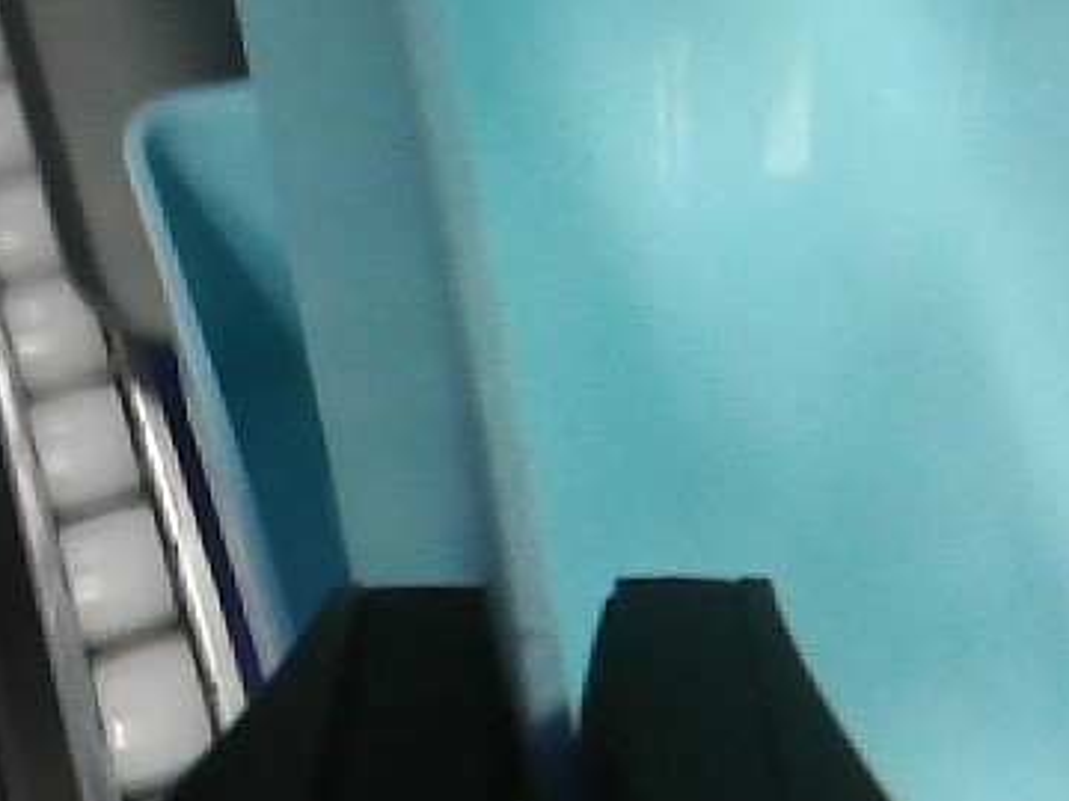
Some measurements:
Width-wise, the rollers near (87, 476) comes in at 2cm.
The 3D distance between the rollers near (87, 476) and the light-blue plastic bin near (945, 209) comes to 24cm.
